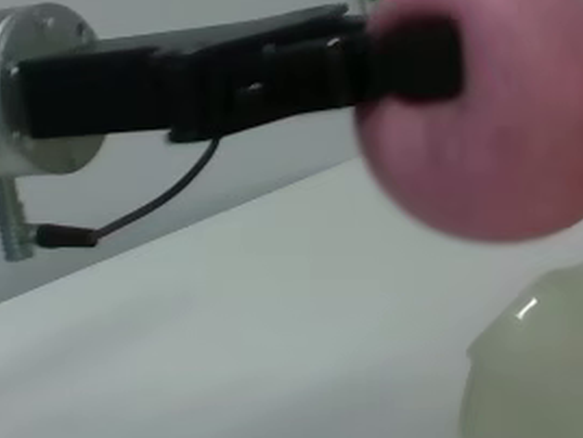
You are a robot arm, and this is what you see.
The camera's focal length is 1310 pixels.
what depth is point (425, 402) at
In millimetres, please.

The depth is 605 mm.

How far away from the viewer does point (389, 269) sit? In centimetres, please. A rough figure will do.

I'd estimate 77 cm.

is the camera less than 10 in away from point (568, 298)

No

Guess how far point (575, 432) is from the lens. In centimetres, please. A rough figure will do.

Approximately 52 cm.

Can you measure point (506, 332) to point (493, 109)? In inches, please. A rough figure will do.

I get 7 in.

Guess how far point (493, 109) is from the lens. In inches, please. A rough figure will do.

Approximately 15 in.

